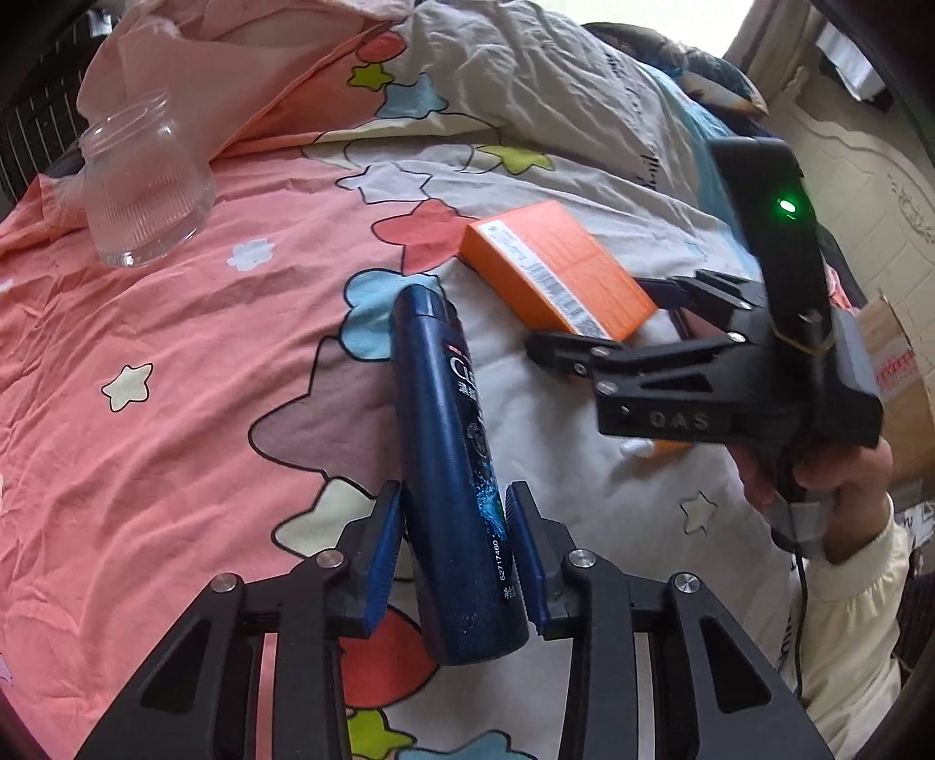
the dark blue bottle_width: 2.9 centimeters
the orange carton depth estimate: 17.7 centimeters
the dark blue bottle depth estimate: 8.6 centimeters
